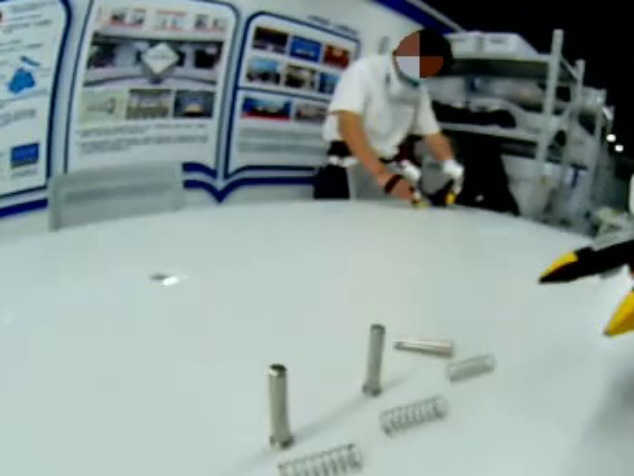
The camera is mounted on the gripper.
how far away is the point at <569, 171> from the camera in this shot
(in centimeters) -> 265.8 centimeters
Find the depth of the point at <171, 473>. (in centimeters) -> 19.4 centimeters
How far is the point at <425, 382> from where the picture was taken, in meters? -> 0.303 meters
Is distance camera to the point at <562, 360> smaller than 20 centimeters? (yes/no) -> no
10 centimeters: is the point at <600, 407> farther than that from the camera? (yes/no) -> yes
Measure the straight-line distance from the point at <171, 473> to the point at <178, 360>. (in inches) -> 5.4 inches
